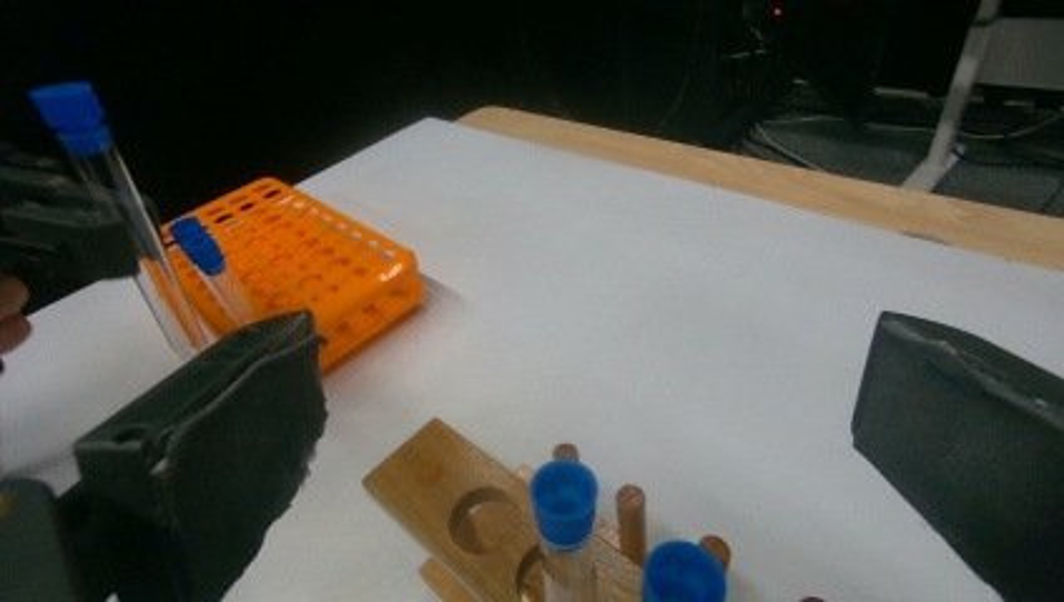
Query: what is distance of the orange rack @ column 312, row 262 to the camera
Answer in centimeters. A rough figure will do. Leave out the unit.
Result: 38
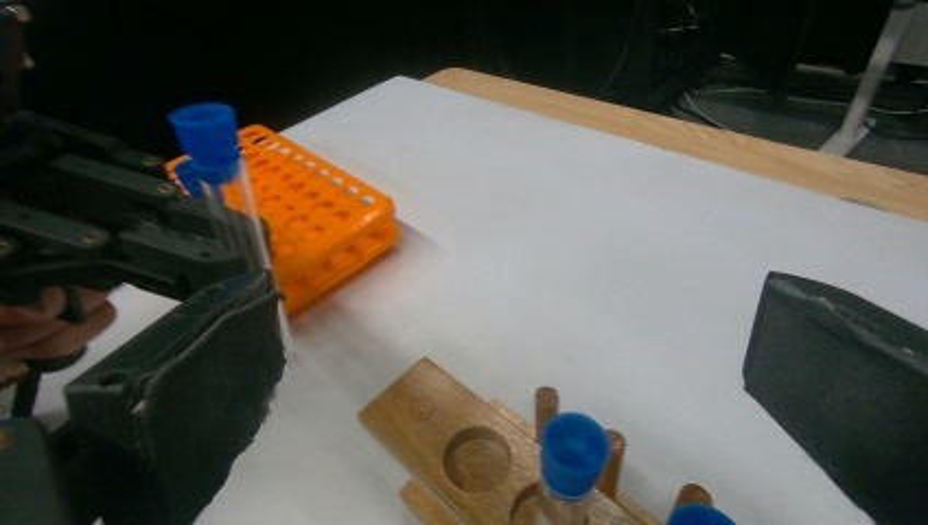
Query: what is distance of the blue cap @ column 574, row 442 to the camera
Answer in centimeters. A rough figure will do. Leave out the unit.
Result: 12
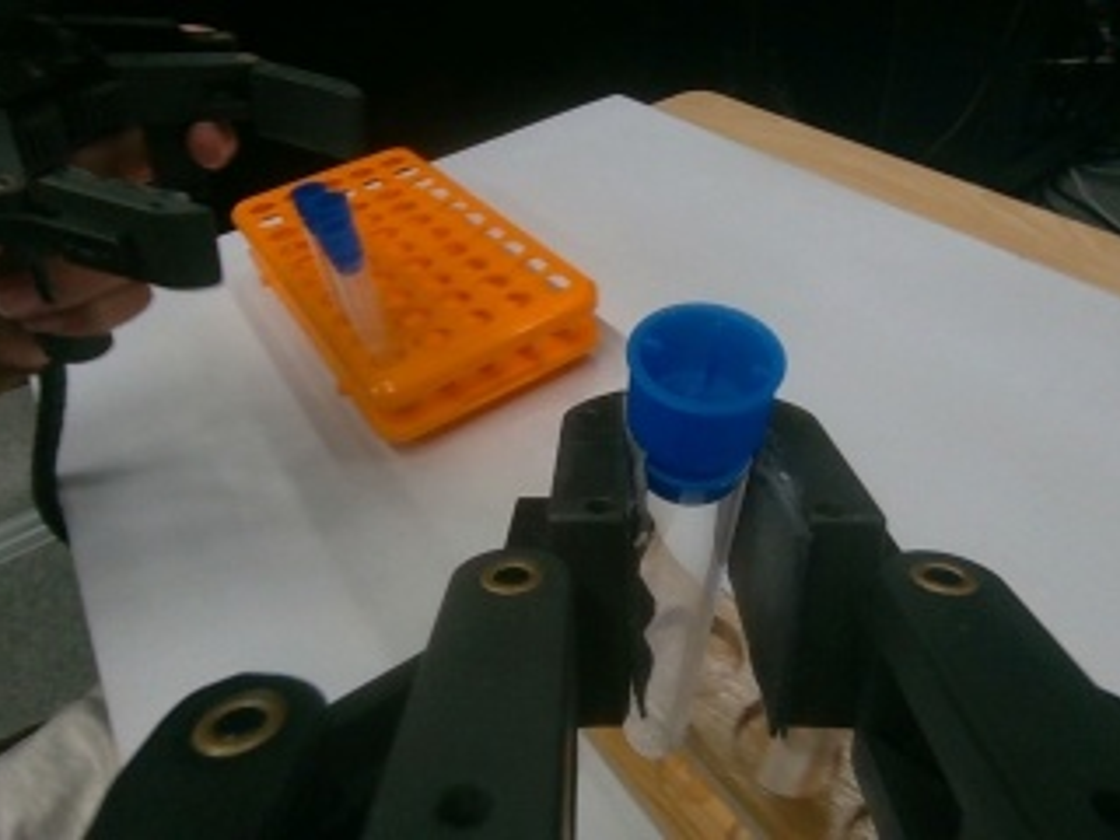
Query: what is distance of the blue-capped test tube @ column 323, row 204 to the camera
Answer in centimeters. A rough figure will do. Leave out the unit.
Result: 30
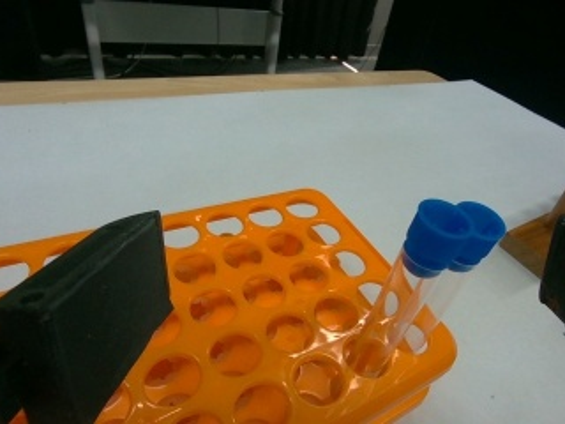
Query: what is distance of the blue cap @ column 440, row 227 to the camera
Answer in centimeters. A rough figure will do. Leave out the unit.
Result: 11
